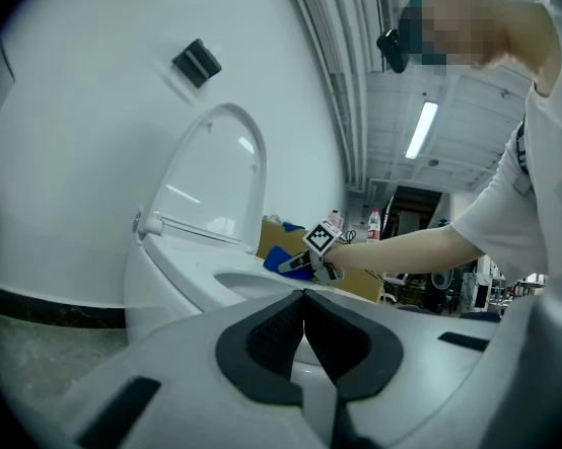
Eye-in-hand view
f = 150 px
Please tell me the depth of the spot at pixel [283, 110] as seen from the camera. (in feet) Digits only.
3.2

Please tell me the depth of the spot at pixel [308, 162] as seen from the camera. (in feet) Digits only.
5.0

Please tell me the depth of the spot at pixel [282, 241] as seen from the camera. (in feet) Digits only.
2.9

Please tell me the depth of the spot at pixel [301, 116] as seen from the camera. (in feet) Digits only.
4.0

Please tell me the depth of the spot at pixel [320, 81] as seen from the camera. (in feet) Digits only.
4.4

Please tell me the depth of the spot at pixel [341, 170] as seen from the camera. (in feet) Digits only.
9.4

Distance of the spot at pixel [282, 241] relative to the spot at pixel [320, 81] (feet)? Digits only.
6.2

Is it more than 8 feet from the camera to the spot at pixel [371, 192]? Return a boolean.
True

